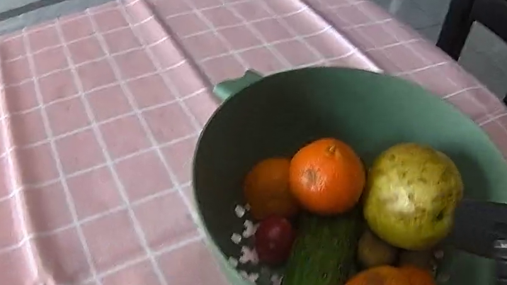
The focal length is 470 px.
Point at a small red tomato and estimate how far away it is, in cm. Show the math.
Pixel: (273, 237)
Endpoints: (269, 264), (278, 216)
Size in the image = sqrt((278 - 269)^2 + (264 - 216)^2) = 49 px
Real size ≈ 3.1 cm
Distance = focal length * real size / size in the image = 470 * 3.1 / 49 = 29.7 cm
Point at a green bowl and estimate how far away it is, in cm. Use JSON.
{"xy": [273, 115], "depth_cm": 31.5}
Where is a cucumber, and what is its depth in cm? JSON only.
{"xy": [322, 257], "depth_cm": 26.1}
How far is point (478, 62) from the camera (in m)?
1.212
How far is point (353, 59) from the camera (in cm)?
46.1
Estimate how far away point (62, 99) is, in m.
0.403
